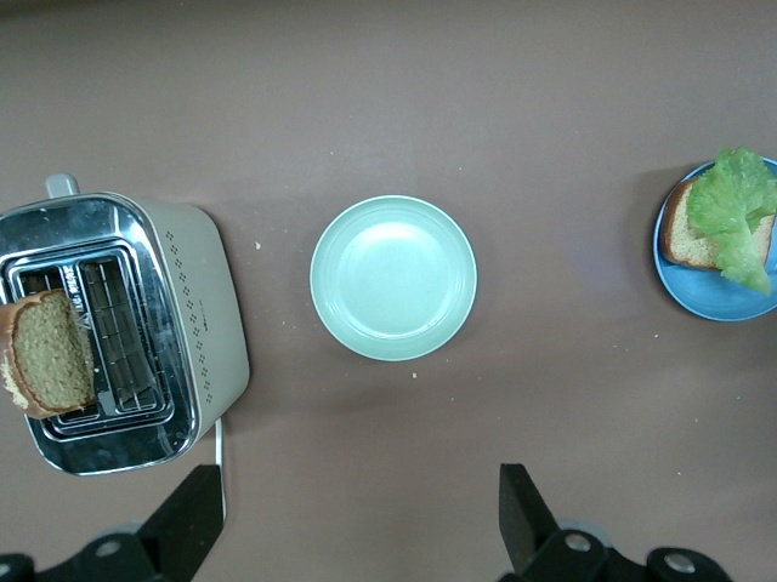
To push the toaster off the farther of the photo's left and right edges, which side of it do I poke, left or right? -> left
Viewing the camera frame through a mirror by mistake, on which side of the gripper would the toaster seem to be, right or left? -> right
